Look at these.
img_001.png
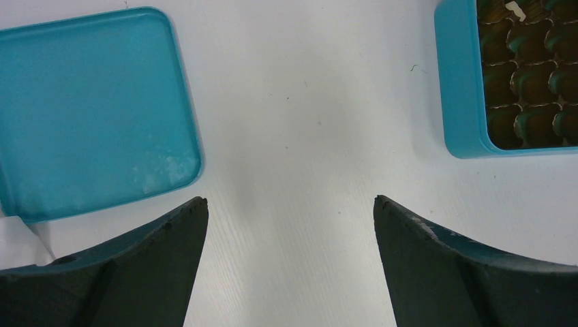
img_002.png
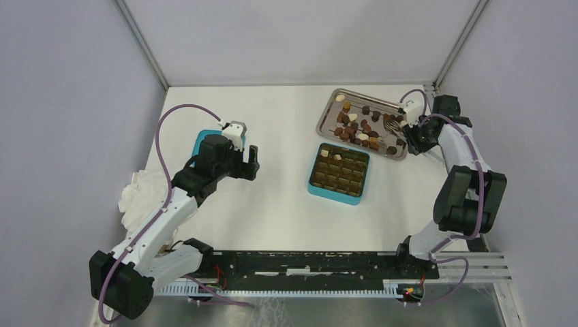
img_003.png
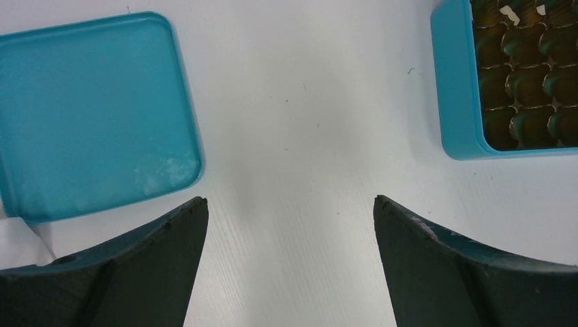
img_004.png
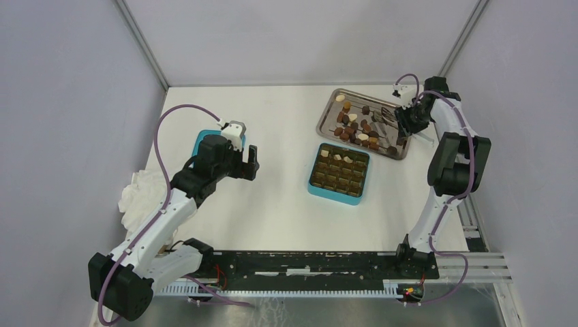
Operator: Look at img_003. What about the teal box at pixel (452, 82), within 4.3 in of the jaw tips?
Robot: no
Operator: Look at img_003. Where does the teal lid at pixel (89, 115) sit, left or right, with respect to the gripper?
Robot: Looks like left.
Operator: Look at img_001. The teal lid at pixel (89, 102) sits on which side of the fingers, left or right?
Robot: Left for the teal lid at pixel (89, 102).
